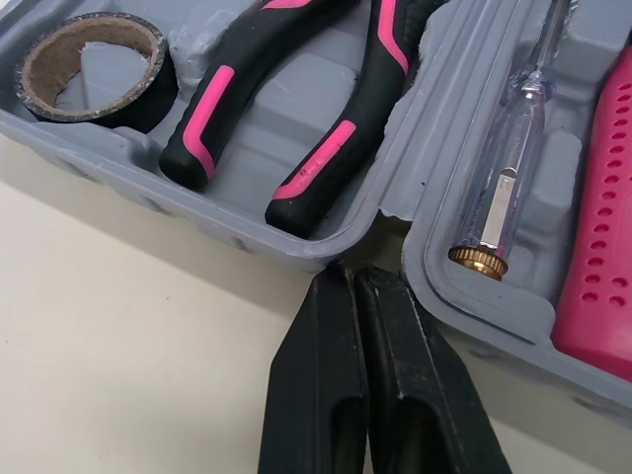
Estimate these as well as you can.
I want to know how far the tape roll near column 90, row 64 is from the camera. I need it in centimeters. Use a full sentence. The tape roll near column 90, row 64 is at a depth of 11.6 cm.
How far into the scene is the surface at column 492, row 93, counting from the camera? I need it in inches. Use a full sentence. The surface at column 492, row 93 lies at roughly 3.9 in from the camera.
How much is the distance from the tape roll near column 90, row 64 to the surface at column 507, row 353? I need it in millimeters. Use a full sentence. The vector from the tape roll near column 90, row 64 to the surface at column 507, row 353 has a length of 135 mm.
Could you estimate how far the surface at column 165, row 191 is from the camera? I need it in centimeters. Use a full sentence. From the viewpoint of this photo, the surface at column 165, row 191 is 8.8 cm away.
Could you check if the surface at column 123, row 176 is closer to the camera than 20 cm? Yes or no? yes
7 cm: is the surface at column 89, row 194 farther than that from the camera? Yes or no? yes
